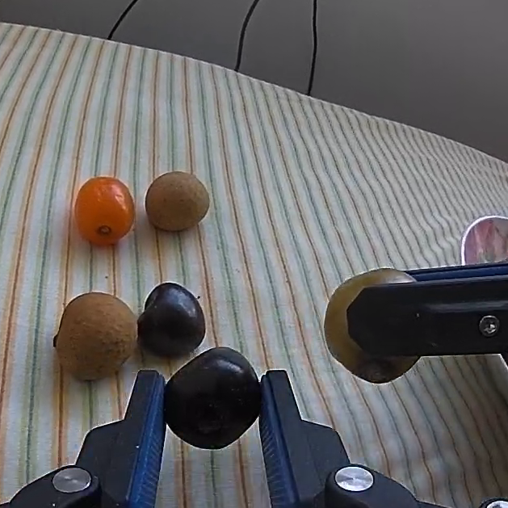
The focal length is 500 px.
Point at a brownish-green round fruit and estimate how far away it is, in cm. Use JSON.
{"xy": [94, 342], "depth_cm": 14.1}
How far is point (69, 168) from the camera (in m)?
0.216
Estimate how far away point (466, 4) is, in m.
0.442
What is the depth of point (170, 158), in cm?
24.3
